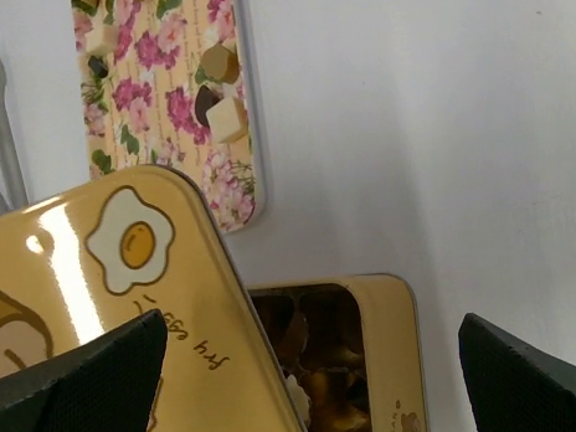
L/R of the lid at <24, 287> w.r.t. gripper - Left
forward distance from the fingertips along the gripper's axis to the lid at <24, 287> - 1.8 centimetres
